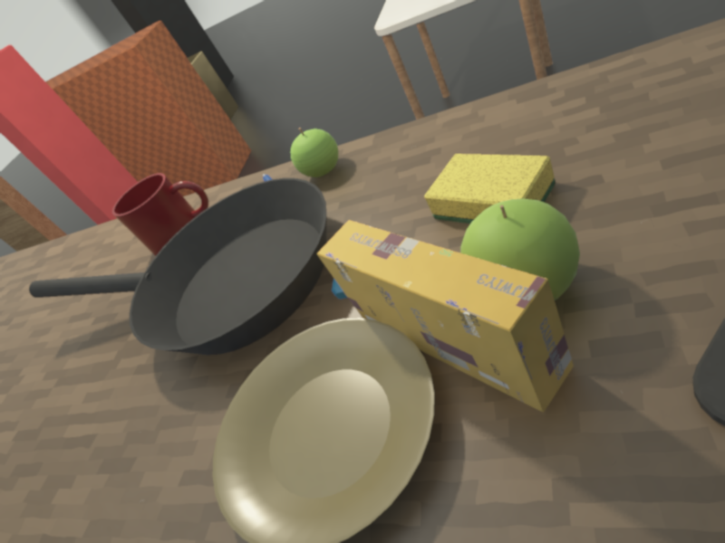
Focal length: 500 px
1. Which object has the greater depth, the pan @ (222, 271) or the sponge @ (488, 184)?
The pan
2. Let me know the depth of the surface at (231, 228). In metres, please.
0.623 m
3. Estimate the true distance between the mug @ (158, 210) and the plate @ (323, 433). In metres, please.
0.409 m
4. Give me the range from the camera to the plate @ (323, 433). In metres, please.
0.371 m
